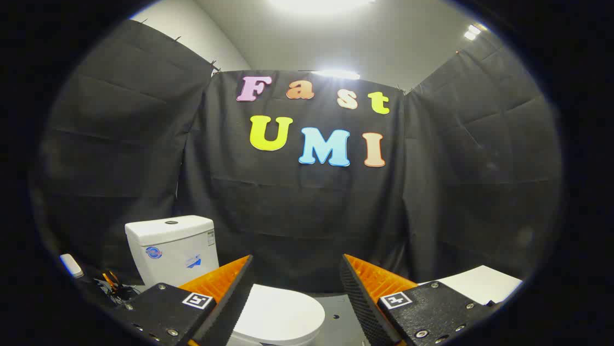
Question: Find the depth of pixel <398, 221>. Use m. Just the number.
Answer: 1.11

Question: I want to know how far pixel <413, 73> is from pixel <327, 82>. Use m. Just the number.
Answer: 1.76

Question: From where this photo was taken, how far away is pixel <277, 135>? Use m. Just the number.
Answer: 1.28

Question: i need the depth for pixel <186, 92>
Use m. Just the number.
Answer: 1.04

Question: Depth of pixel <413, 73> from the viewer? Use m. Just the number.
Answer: 1.90

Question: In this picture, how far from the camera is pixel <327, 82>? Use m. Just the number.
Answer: 1.39

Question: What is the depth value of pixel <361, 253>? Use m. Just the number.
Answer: 1.14

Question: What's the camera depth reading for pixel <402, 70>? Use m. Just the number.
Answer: 1.91

